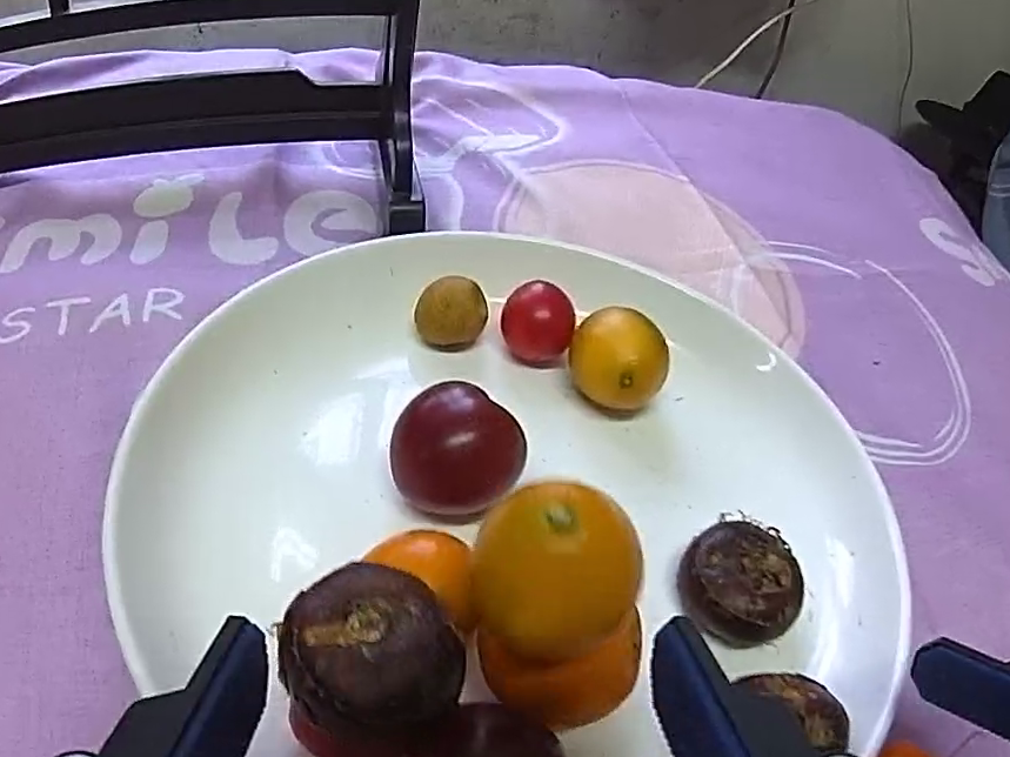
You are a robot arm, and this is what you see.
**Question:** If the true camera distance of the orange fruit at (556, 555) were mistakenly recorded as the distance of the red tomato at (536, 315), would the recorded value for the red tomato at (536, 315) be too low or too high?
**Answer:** too low

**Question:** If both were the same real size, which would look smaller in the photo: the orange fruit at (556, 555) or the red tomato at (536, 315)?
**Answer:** the red tomato

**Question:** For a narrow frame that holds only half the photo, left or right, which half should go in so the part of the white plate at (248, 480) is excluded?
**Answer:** right

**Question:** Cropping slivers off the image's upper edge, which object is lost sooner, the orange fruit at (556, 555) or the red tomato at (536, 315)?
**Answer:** the red tomato

